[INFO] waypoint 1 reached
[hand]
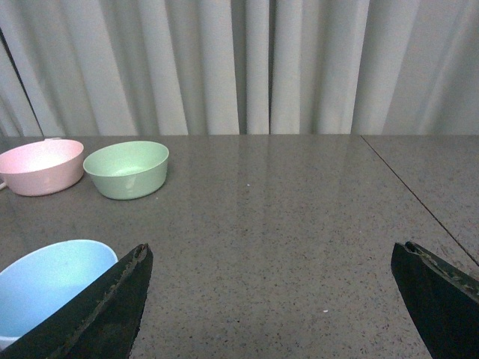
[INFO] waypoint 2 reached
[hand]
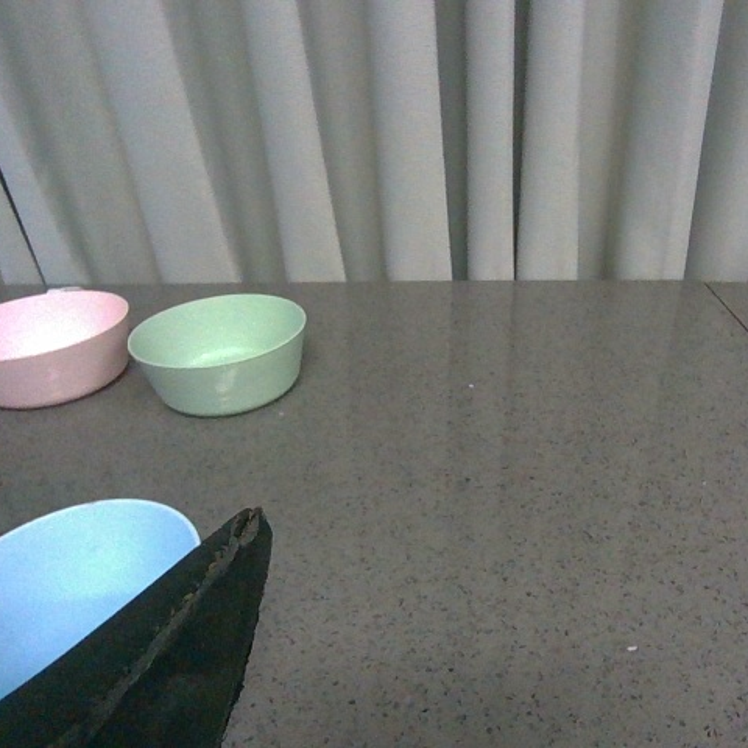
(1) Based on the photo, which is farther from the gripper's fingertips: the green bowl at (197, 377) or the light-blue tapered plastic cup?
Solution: green bowl
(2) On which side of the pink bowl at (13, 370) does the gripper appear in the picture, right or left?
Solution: right
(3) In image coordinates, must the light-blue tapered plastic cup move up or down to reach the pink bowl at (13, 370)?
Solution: up
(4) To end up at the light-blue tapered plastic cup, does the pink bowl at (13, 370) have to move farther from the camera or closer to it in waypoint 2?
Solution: closer
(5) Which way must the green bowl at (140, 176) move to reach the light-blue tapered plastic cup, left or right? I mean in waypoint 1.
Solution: left
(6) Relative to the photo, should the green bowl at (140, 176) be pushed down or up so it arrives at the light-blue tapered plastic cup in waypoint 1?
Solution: down
